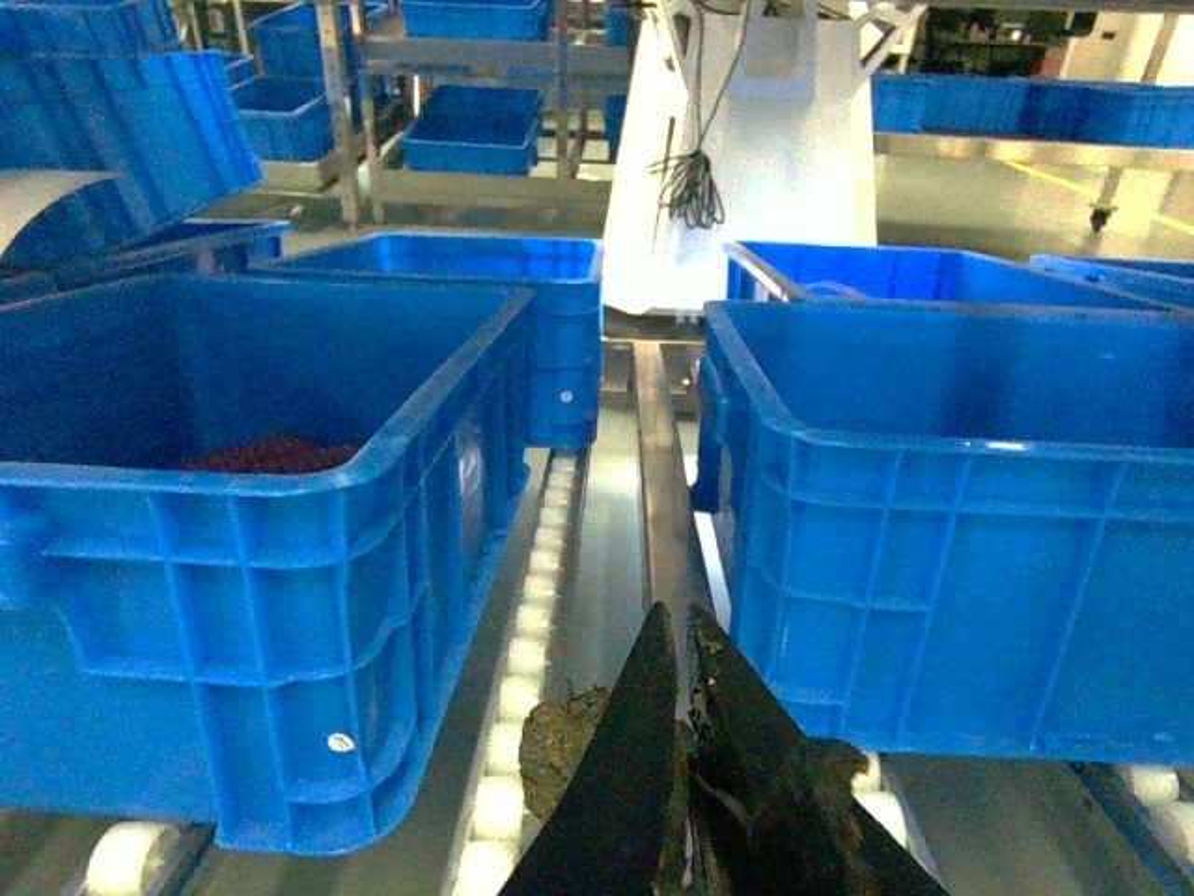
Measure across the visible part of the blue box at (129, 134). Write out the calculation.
True span ≈ 18.6 cm
Endpoints: (127, 59), (134, 240)
Apparent span = √((134 − 127)² + (240 − 59)²) = 181 px
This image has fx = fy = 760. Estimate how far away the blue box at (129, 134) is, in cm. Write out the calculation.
Distance = focal length × true span ÷ apparent span = 760 × 18.6 ÷ 181 = 78.1 cm
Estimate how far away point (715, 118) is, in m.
1.273
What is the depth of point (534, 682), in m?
0.425
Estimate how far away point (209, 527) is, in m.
0.244
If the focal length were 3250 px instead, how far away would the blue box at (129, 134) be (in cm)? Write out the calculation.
Distance = focal length × true span ÷ apparent span = 3250 × 18.6 ÷ 181 = 334.0 cm
